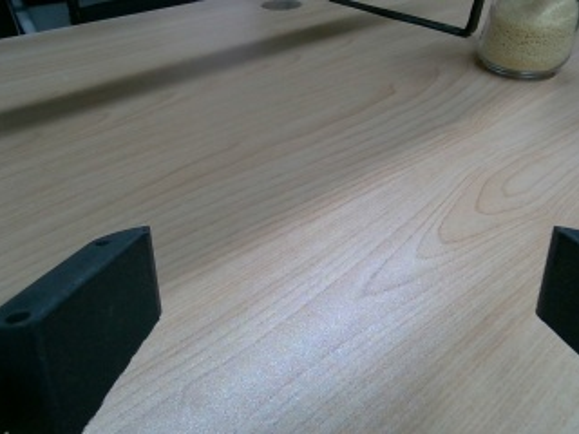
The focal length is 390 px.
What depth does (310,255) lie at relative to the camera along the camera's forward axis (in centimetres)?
20.5

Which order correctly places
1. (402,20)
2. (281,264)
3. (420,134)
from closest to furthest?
(281,264) → (420,134) → (402,20)

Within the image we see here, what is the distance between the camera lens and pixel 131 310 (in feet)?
0.26

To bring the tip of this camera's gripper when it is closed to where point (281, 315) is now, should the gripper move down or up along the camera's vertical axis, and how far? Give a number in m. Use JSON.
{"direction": "down", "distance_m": 0.038}

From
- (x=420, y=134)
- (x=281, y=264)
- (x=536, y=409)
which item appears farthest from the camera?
(x=420, y=134)

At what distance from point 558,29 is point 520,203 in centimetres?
22.0

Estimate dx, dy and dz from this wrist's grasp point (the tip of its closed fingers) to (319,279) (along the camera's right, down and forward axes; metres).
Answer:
(0.000, 0.024, 0.081)

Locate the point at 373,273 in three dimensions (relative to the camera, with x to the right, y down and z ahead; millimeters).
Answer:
(42, 28, 194)

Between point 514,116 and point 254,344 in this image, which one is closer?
point 254,344

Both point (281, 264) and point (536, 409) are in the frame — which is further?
point (281, 264)

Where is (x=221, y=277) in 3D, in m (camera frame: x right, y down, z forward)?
(-0.033, 0.030, 0.197)

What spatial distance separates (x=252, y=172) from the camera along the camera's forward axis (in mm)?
260

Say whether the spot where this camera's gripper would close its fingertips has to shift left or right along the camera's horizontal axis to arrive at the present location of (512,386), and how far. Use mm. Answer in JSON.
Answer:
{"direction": "right", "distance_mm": 72}

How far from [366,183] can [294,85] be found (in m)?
0.15

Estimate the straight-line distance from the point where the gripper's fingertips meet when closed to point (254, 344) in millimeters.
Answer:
80

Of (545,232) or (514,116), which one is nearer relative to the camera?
(545,232)

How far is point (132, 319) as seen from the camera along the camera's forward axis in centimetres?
7.9

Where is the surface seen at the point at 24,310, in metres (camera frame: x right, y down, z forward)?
(-0.040, 0.014, 0.060)

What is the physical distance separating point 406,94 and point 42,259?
0.975 ft

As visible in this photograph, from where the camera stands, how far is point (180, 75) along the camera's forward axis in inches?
14.81

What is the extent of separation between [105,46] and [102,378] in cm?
46.4

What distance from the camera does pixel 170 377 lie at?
0.16 meters

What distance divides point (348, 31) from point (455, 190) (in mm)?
311

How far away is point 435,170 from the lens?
0.26 metres

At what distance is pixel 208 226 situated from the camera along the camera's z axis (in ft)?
0.73

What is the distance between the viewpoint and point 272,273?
0.20 meters

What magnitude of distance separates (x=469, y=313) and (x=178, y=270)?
0.14 m
